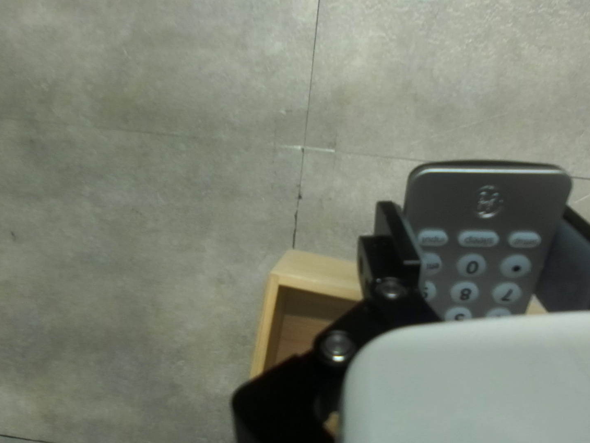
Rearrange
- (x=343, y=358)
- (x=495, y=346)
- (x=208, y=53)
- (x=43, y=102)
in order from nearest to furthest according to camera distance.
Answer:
1. (x=495, y=346)
2. (x=343, y=358)
3. (x=208, y=53)
4. (x=43, y=102)

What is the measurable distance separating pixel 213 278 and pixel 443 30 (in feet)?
0.89

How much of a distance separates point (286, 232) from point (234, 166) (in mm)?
69

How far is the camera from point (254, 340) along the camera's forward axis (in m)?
0.39

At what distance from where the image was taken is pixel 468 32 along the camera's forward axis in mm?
329

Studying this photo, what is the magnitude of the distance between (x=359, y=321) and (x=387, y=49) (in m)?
0.28

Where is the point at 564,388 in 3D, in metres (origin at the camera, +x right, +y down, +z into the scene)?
(0.044, 0.027, 0.071)

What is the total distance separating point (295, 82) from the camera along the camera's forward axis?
0.35m

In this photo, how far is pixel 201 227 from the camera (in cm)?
38.0

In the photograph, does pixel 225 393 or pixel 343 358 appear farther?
pixel 225 393

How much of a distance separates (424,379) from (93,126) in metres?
0.38

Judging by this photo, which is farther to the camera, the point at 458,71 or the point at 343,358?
the point at 458,71

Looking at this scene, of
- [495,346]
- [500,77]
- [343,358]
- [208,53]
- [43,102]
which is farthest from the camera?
[43,102]

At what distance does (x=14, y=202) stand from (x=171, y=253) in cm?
15.0

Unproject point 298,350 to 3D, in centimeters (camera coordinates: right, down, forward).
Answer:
(0.3, 8.5, 29.1)

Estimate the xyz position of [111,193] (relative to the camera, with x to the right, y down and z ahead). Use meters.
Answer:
(-0.158, -0.024, 0.387)

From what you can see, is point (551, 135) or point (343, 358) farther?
point (551, 135)

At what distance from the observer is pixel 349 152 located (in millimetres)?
354

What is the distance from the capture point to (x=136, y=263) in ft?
1.29

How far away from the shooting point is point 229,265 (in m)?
0.38

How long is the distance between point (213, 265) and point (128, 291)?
3.28 inches

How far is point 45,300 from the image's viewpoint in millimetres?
411

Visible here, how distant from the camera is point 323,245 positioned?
0.37m
